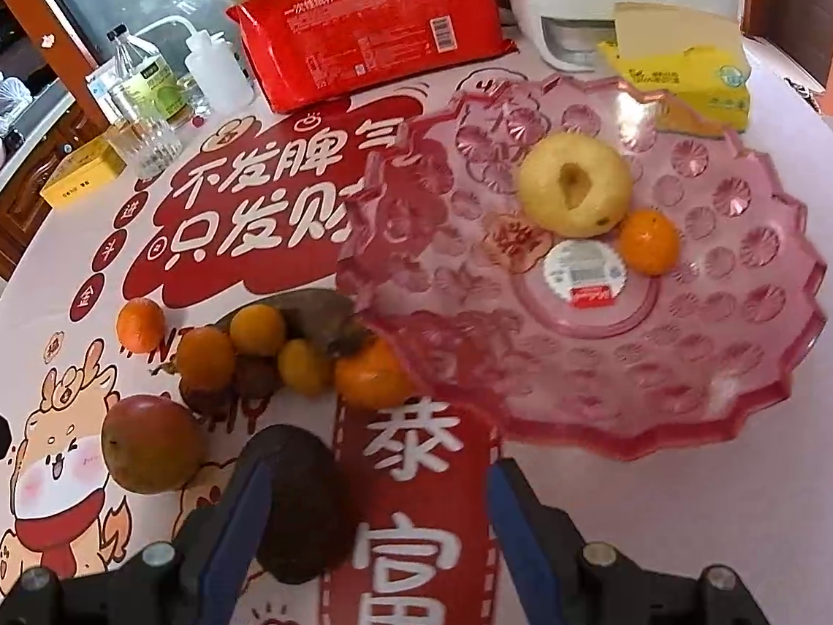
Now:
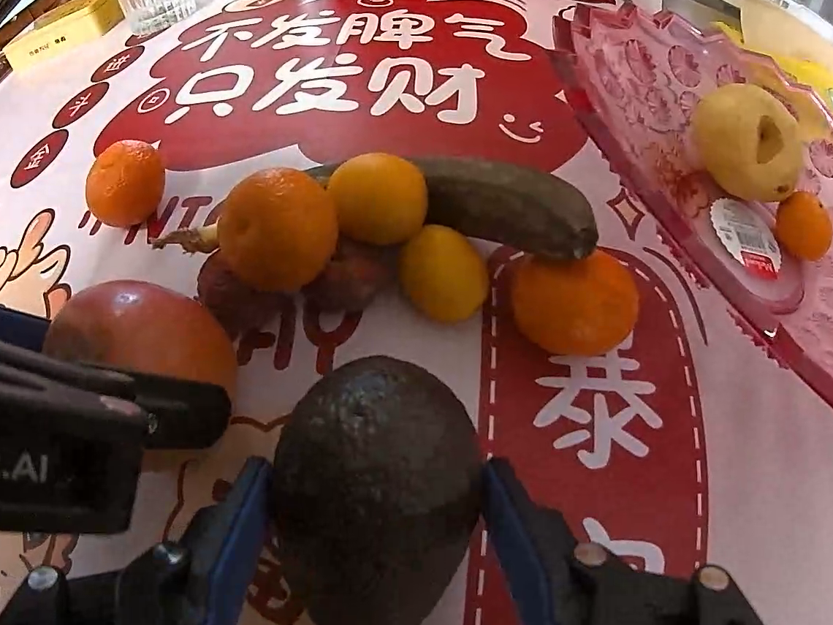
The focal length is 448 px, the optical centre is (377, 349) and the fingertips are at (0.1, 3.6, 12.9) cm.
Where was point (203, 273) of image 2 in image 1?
[181, 385]
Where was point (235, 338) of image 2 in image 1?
[206, 418]
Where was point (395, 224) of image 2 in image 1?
[269, 345]
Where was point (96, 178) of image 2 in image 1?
[121, 325]
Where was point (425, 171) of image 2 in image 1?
[282, 306]
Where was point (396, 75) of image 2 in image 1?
[309, 204]
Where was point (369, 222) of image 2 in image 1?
[251, 349]
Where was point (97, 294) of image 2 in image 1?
[127, 404]
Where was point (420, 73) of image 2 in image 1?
[326, 198]
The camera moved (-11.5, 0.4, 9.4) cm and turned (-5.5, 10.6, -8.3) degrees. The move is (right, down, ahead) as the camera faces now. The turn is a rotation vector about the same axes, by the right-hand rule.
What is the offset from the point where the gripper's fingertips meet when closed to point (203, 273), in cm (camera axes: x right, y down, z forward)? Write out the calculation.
In image 1: (181, 385)
Lens distortion: too large to triangulate
Depth ≈ 15.3 cm
Right of the camera ≈ -6.3 cm
Down from the camera ≈ -2.8 cm
Offset = (right, down, depth) - fingertips = (-6.3, -2.8, 15.3) - (0.1, 3.6, 12.9) = (-6.4, -6.4, 2.4) cm
Between the fingers? no
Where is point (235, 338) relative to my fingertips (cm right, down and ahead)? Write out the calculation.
In image 1: (206, 418)
Lens distortion: too large to triangulate
Depth ≈ 17.1 cm
Right of the camera ≈ -5.6 cm
Down from the camera ≈ -0.5 cm
Offset = (right, down, depth) - fingertips = (-5.6, -0.5, 17.1) - (0.1, 3.6, 12.9) = (-5.7, -4.1, 4.2) cm
Between the fingers? no
